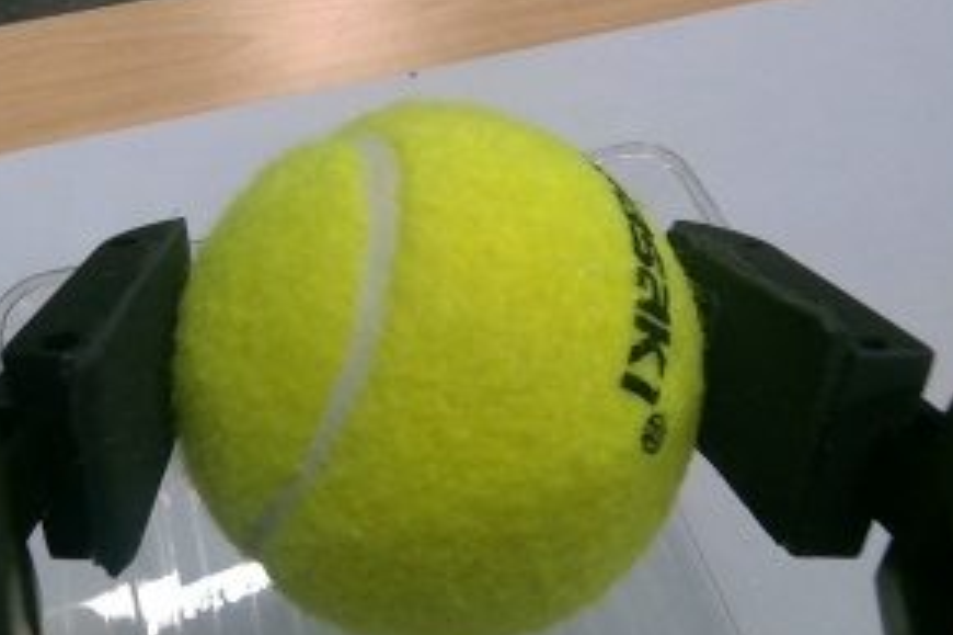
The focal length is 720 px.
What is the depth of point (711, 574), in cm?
19.5
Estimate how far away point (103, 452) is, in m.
0.074
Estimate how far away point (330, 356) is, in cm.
6.1
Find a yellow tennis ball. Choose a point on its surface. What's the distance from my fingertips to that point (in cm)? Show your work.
Where the fingertips would meet: at (412, 301), depth ≈ 10.8 cm
Yellow tennis ball: at (435, 370), depth ≈ 5.8 cm
Ahead = object depth - fingertip depth = 5.8 - 10.8 = -5.0 cm
Right of the fingertips ≈ 0.0 cm
Down from the fingertips ≈ 0.8 cm
Total distance = √(ahead² + right² + down²) = √((-5.0)² + 0.0² + 0.8²) = 5.1 cm
